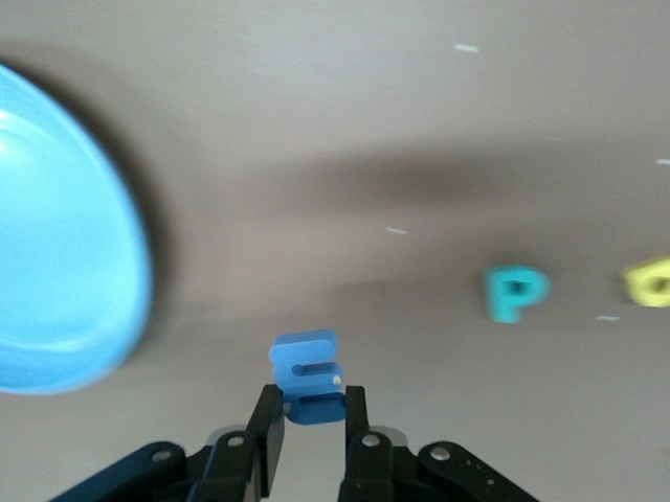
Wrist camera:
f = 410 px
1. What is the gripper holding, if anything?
A blue letter S
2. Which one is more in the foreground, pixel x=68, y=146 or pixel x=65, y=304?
pixel x=68, y=146
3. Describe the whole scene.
A black gripper holds a blue letter S above a plain greyish surface. A round, light blue dish is partly visible on the left, and a teal letter P and a yellow letter-like piece lie on the right. A few small pale marks are scattered on the surface.
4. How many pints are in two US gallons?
16 US pints
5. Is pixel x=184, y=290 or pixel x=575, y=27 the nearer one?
pixel x=575, y=27
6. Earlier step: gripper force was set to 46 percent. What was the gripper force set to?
The gripper force was set to 46 percent.
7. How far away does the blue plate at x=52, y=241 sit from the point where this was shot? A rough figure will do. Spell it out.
two hundred thirty-one millimetres
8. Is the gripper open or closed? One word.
Closed
